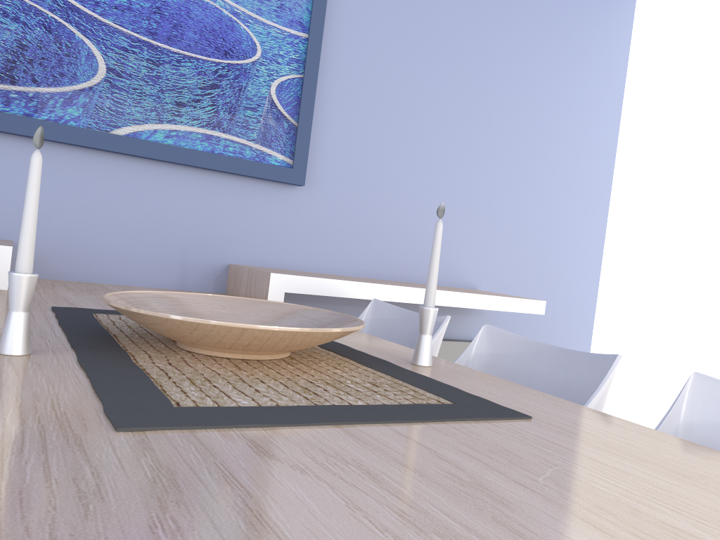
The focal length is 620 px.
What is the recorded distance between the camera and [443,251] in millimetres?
3021

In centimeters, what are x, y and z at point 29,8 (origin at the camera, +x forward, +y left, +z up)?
(204, 108, 86)

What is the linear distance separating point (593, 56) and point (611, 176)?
672 millimetres

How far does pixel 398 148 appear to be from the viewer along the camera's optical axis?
285 cm

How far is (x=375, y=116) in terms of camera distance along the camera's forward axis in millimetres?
2781

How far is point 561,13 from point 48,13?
2.46m

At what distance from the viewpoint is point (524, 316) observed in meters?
3.32

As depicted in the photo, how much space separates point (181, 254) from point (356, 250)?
0.77m

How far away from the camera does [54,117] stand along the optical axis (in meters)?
2.10

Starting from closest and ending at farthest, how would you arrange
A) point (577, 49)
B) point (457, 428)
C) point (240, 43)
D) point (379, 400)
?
point (457, 428) < point (379, 400) < point (240, 43) < point (577, 49)

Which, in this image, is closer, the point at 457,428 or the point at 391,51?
the point at 457,428

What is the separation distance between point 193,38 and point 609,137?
2373 millimetres

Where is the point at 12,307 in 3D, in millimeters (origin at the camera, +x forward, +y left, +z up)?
(934, 521, -56)

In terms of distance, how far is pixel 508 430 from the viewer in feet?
2.78

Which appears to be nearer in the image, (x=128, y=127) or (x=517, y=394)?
(x=517, y=394)

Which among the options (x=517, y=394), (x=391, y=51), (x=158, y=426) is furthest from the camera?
(x=391, y=51)

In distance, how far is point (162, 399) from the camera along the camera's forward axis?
0.77 m

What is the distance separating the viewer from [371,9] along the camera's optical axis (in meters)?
2.73

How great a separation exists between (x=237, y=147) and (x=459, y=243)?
1.21m

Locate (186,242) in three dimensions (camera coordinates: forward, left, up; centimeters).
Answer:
(242, 67, 10)

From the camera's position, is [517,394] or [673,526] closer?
[673,526]

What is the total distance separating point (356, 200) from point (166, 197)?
2.71 ft

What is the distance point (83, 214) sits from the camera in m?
2.23
